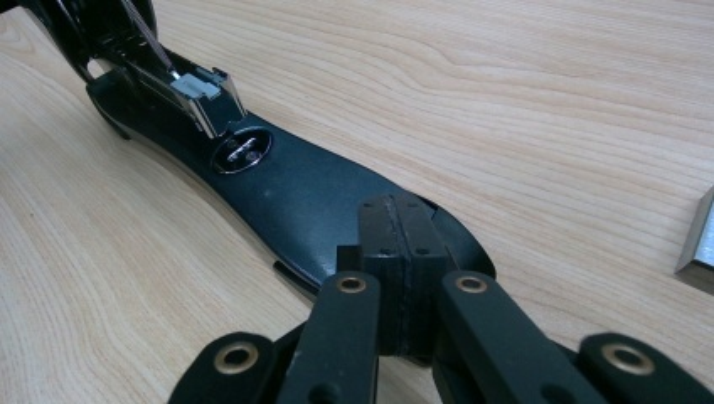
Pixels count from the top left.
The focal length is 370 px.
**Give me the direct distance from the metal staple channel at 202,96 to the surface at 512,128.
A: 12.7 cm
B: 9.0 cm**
A

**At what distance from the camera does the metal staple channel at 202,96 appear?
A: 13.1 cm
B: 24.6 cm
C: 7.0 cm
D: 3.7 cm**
A

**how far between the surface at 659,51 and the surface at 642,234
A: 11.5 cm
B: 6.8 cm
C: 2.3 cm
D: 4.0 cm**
A

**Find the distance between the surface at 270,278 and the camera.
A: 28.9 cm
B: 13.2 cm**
B

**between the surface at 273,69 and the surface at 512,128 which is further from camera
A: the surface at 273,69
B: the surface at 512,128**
A

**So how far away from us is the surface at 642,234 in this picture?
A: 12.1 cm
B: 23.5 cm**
A

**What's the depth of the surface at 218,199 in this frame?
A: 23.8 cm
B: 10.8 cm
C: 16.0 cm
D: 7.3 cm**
C

